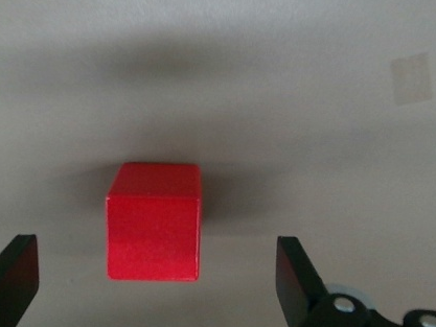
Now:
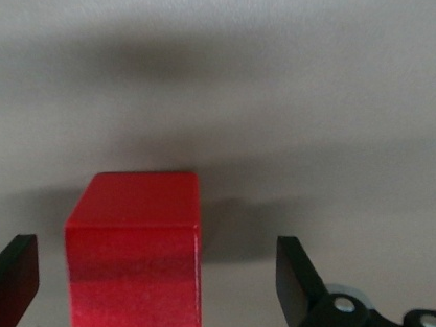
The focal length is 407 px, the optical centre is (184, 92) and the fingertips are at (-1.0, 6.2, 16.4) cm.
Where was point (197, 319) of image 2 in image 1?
[196, 266]
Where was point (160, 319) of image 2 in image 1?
[170, 266]
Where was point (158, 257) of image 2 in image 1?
[171, 220]
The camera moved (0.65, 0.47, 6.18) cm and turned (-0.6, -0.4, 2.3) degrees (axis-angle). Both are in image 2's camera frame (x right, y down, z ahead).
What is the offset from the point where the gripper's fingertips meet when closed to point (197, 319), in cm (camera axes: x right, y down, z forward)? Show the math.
Match in image 1: (196, 266)
Lens distortion: small
Without the rotation = (196, 266) rotated by (0.6, 0.4, -2.3) degrees = (206, 260)
Shift in y = 260 - 319 = -59 px
Pixels from centre = 260 - 92 = 168 px
Depth = (focal length * move down - pixels from centre * move ahead) / shift = (407 * 0.47 - 168 * 6.18) / (-59) = (191.29 - 1038.24) / (-59) = -846.95 / (-59) = 14.4 cm
Right of the camera = (x - centre x) * depth / focal length = (197 - 184) * 14.4 / 407 = 0.5 cm
Down from the camera = (y - centre y) * depth / focal length = (319 - 92) * 14.4 / 407 = 8.0 cm
Offset = (right, down, depth) - fingertips = (0.5, 8.0, 14.4) - (-1.0, 6.2, 16.4) = (1.5, 1.8, -2.0) cm
Would closing now pinch that exact spot? maybe
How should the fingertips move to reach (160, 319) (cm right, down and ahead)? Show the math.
Match in image 1: (170, 266)
Lens distortion: small
Without the rotation = (170, 266) rotated by (0.6, 0.4, -2.3) degrees = (180, 261)
Shift in y = 261 - 319 = -58 px
Pixels from centre = 261 - 92 = 169 px
Depth = (focal length * move down - pixels from centre * move ahead) / shift = (407 * 0.47 - 169 * 6.18) / (-58) = (191.29 - 1044.42) / (-58) = -853.13 / (-58) = 14.7 cm
Right of the camera = (x - centre x) * depth / focal length = (160 - 184) * 14.7 / 407 = -0.9 cm
Down from the camera = (y - centre y) * depth / focal length = (319 - 92) * 14.7 / 407 = 8.2 cm
Offset = (right, down, depth) - fingertips = (-0.9, 8.2, 14.7) - (-1.0, 6.2, 16.4) = (0.1, 2.0, -1.7) cm
Would closing now pinch that exact spot? no
